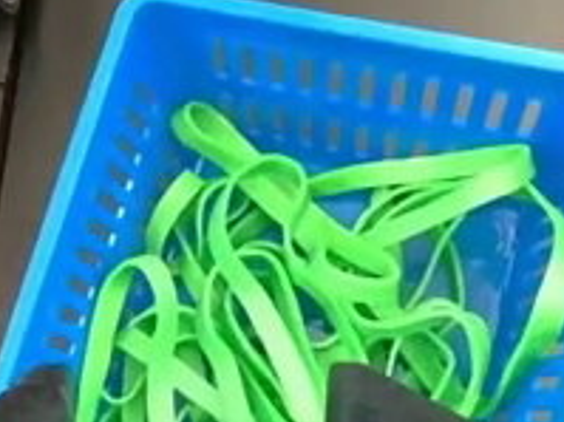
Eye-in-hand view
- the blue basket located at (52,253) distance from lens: 196 mm
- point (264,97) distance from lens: 233 mm
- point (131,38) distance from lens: 211 mm
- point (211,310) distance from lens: 224 mm
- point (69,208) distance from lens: 200 mm
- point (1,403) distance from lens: 88 mm
